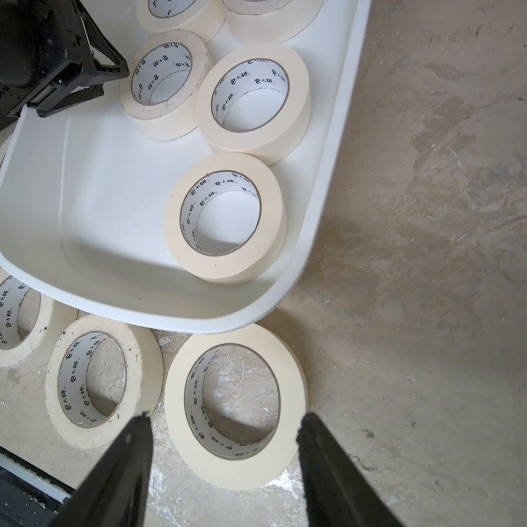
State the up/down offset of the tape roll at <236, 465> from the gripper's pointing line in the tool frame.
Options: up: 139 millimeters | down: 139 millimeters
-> down: 139 millimeters
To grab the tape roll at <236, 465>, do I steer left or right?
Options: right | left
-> right
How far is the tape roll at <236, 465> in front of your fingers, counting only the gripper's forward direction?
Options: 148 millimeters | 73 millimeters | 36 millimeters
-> 73 millimeters
